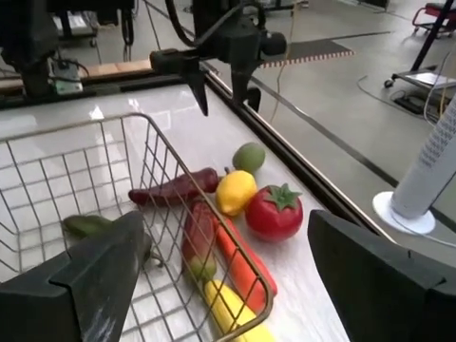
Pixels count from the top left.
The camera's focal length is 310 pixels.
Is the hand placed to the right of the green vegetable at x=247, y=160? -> No.
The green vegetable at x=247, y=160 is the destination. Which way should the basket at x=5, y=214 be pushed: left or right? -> right
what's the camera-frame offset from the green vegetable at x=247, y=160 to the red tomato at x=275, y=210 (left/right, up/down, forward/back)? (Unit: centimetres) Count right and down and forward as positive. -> 1, 6, -13
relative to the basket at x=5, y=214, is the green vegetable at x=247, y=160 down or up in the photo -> up
